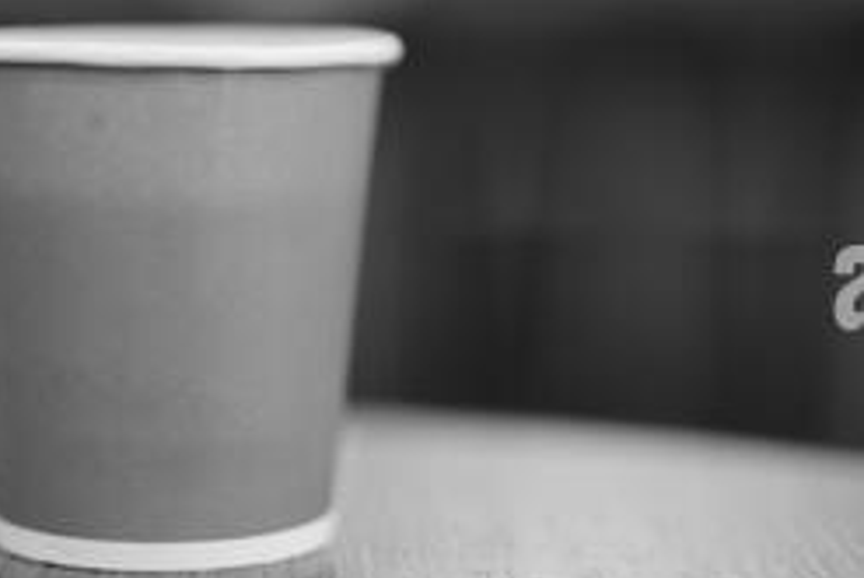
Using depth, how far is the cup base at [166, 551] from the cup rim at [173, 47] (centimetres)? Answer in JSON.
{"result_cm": 8.5}
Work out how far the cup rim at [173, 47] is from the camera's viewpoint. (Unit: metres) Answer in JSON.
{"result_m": 0.493}
